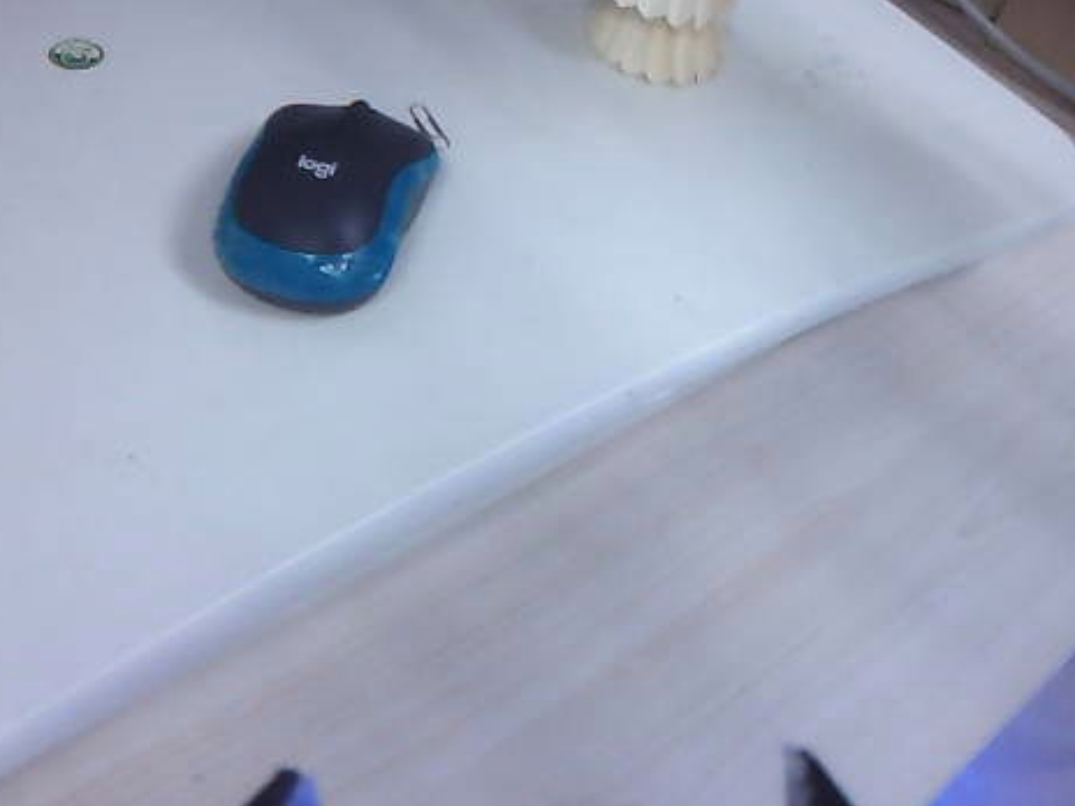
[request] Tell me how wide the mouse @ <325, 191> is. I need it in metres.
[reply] 0.05 metres.
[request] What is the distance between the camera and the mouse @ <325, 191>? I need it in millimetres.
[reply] 324 millimetres.
